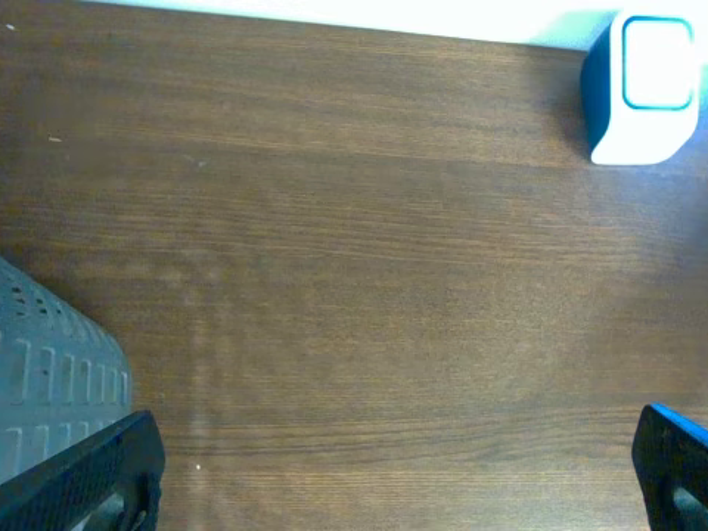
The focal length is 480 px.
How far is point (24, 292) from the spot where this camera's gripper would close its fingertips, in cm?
20.8

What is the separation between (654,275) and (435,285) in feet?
0.715

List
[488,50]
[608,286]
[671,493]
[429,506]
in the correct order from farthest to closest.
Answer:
1. [488,50]
2. [608,286]
3. [429,506]
4. [671,493]

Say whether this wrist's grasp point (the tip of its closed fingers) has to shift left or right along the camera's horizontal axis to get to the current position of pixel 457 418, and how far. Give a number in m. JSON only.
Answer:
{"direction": "right", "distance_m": 0.079}

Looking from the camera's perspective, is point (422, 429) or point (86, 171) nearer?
point (422, 429)

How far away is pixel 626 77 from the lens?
0.411 meters

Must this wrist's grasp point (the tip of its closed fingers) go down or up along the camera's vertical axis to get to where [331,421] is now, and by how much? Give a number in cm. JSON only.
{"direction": "down", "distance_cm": 9.2}

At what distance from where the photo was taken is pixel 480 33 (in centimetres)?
49.6

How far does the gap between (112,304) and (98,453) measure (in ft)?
1.203

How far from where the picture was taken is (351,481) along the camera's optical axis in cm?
37.9

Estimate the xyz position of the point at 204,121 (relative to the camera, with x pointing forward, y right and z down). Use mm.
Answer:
(462, -138, -134)

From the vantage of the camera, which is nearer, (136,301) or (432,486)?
(432,486)

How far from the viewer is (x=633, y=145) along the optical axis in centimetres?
43.7

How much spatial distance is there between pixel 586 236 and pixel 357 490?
310 millimetres

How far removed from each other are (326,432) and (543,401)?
18.7 cm

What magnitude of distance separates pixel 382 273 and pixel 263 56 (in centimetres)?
25.0

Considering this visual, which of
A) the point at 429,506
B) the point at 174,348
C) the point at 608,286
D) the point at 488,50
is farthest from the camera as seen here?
the point at 488,50

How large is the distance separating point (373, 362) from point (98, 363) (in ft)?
0.659

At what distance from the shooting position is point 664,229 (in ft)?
1.482

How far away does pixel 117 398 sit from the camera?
34.4cm

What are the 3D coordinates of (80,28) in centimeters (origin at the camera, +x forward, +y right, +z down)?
(48.3, -26.0, -22.7)

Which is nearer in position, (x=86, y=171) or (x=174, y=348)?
(x=174, y=348)

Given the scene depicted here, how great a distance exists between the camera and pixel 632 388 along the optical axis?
0.406m

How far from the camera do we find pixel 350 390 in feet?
1.309

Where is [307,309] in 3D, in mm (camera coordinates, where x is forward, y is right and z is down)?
(417, -39, 37)

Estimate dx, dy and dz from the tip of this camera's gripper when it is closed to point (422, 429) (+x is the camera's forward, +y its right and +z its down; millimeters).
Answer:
(297, 49, 102)

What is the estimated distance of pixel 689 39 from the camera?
410 mm
